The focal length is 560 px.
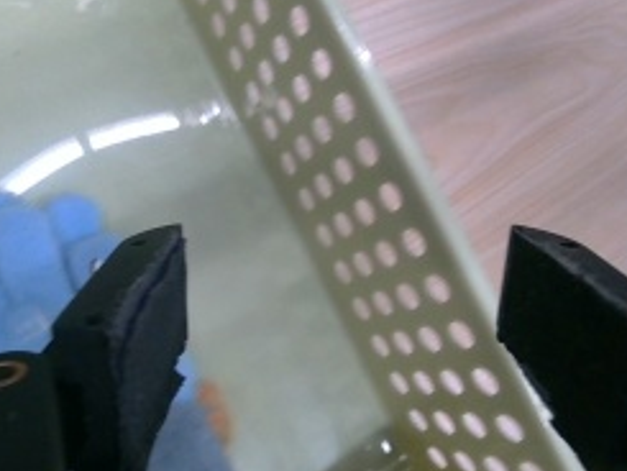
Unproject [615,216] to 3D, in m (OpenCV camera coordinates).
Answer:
(0.157, -0.010, 0.293)

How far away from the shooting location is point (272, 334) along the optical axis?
21.4 centimetres

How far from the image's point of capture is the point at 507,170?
27.5 centimetres

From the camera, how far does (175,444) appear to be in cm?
16.7

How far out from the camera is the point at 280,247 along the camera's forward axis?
0.731 feet

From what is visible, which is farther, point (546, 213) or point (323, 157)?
point (546, 213)

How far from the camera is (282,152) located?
0.21 m

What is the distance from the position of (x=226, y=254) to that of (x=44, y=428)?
160 millimetres

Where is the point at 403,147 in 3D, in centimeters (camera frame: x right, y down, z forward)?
(2.5, -2.5, 15.5)

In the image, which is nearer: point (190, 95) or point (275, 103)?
point (275, 103)

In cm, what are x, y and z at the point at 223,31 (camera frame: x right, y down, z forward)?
(-3.4, -7.8, 21.0)

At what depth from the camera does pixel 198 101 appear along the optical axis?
22.4cm

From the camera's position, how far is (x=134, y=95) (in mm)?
216

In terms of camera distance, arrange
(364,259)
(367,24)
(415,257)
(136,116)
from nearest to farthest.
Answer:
(415,257), (364,259), (136,116), (367,24)

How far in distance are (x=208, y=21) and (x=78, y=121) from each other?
64mm

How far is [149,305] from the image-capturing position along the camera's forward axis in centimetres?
7.9

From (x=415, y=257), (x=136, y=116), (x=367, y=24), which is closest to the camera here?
(x=415, y=257)

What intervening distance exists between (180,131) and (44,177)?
0.175 feet

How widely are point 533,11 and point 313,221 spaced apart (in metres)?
0.19

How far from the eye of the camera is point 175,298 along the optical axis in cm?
9.3

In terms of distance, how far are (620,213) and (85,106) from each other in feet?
0.87

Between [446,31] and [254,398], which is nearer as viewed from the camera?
[254,398]

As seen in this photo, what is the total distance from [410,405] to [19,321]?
135 mm
